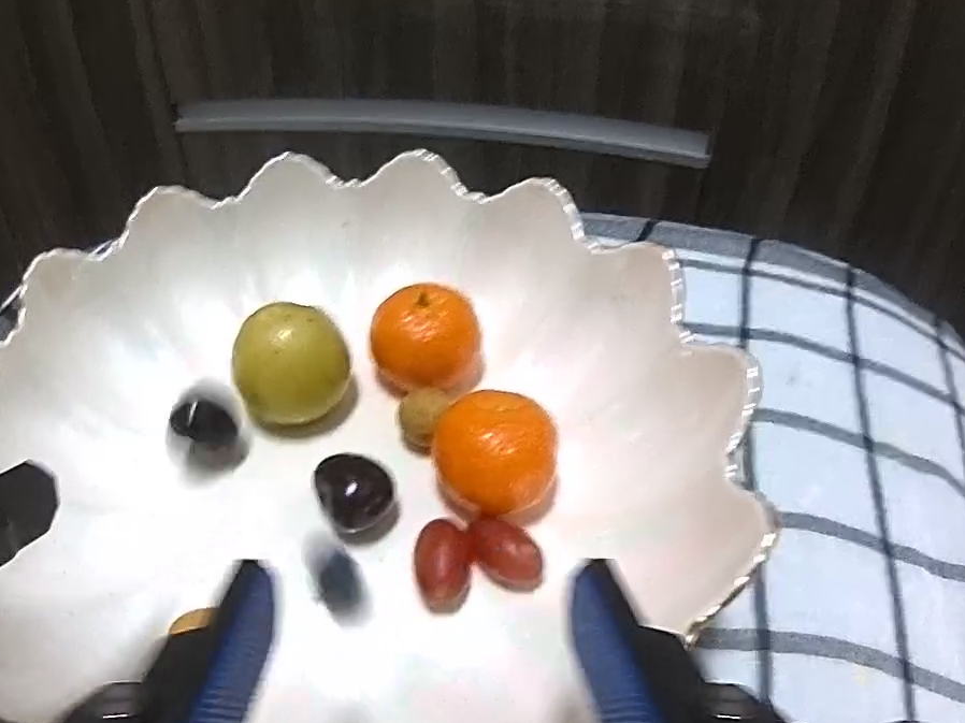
the dark cherry at 356,490 width estimate (millimeters): 25
the dark cherry at 356,490 distance from the checked cloth at 929,587 (millimeters): 227
range to the dark cherry at 356,490 (millimeters): 219
